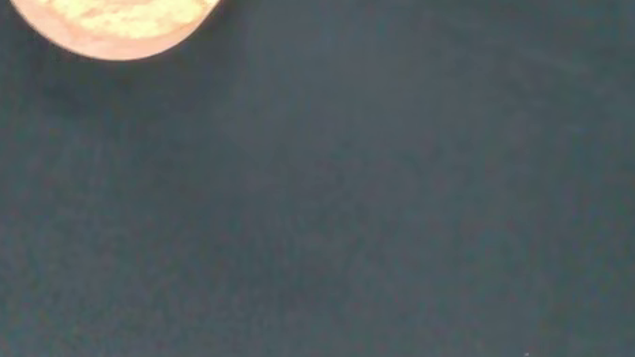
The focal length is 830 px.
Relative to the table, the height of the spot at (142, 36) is 2.7 centimetres.
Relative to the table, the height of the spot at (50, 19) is 2.2 centimetres.
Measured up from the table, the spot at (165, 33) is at 2.7 centimetres.
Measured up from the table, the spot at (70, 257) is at 0.0 centimetres.
